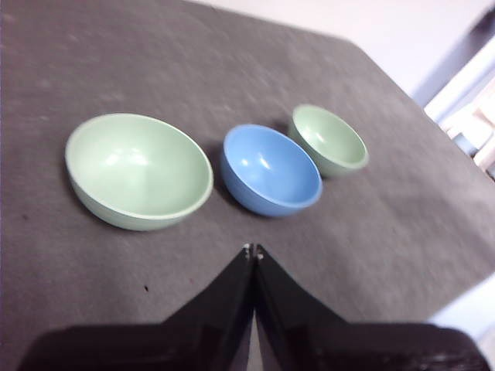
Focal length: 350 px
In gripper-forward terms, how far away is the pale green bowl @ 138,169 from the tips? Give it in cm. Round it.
27 cm
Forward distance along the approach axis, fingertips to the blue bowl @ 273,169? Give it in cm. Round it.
36 cm
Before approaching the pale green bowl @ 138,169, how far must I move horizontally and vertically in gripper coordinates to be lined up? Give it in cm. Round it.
13 cm left, then 5 cm down
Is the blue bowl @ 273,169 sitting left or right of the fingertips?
right
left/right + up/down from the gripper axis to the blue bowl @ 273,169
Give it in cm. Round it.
3 cm right, then 8 cm down
